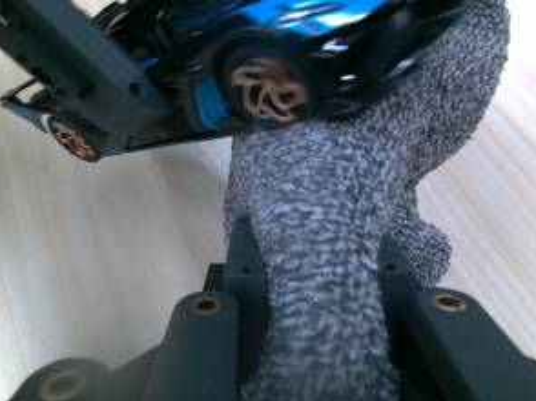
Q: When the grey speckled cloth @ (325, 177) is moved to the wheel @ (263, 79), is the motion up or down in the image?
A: Up
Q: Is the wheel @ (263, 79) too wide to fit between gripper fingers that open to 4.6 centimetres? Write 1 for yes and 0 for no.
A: 0
